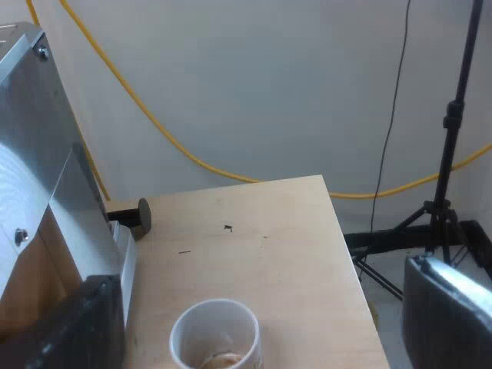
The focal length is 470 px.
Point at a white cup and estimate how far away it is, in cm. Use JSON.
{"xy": [184, 329], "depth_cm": 43.8}
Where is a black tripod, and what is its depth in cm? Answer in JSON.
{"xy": [450, 154], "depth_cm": 104.3}
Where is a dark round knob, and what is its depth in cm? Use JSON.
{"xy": [140, 217], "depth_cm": 64.9}
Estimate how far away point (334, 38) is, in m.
1.010
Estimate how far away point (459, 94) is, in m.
0.943
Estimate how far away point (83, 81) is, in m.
1.071
